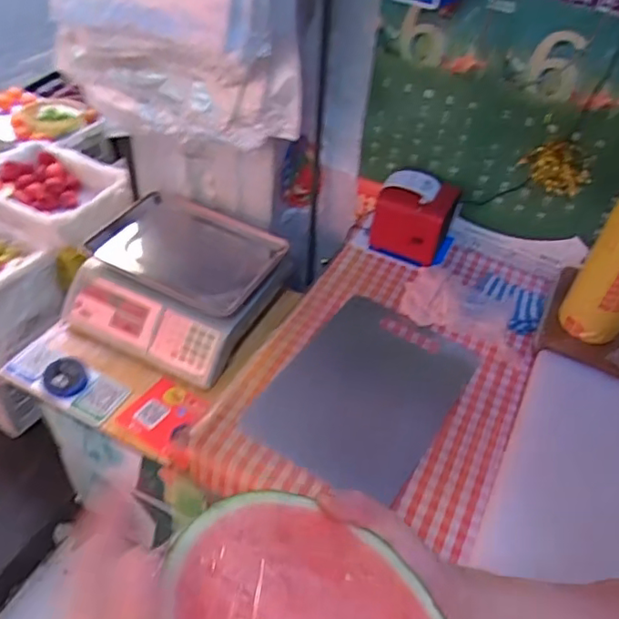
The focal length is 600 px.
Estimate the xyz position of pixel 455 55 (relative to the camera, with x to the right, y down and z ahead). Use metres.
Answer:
(0.228, -0.396, 0.935)

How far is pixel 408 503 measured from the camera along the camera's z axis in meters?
0.77

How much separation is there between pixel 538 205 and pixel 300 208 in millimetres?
484

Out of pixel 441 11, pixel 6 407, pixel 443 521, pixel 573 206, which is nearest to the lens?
pixel 443 521

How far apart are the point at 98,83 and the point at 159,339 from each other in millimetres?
452

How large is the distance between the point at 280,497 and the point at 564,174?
767 mm

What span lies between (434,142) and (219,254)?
46.8cm

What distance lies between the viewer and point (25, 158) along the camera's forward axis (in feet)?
5.64

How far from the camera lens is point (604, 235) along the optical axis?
836 millimetres

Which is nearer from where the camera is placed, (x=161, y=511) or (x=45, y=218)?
(x=161, y=511)

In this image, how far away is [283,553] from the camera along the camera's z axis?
1.146 feet

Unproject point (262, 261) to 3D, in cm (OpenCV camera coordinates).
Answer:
(-9.3, -9.5, 119.3)

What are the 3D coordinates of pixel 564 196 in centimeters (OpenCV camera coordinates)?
(41.4, -18.4, 97.1)

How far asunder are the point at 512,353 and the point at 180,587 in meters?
0.76

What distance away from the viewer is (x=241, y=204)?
126.4 cm

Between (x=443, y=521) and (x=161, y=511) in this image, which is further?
(x=161, y=511)

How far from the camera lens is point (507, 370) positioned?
935 mm

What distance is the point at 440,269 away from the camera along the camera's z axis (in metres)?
1.07

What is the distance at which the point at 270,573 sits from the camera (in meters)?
0.34

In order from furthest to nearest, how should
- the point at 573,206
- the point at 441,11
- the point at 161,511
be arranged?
the point at 161,511 > the point at 573,206 > the point at 441,11

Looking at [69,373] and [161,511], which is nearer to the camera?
[69,373]

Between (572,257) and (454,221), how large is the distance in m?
0.22

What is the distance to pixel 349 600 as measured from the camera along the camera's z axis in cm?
34.8
